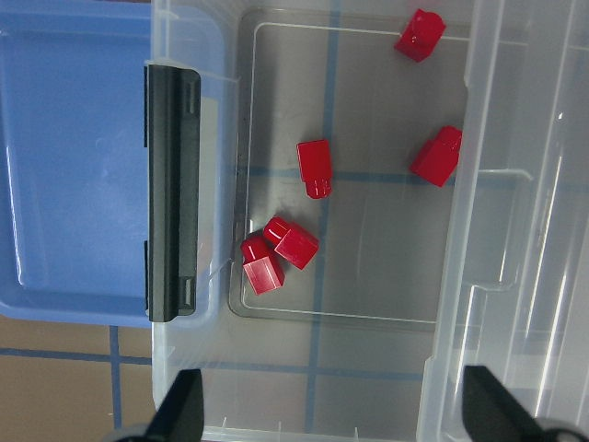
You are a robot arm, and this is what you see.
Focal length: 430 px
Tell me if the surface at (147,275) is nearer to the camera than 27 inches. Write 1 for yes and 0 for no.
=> 1
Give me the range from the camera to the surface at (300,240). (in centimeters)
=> 43.1 centimeters.
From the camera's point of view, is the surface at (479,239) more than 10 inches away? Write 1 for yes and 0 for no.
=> 1
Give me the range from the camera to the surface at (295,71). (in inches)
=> Roughly 16.9 inches.
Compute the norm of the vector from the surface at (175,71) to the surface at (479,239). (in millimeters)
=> I'd say 355 millimeters.
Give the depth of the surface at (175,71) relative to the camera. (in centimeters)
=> About 27.1 centimeters.
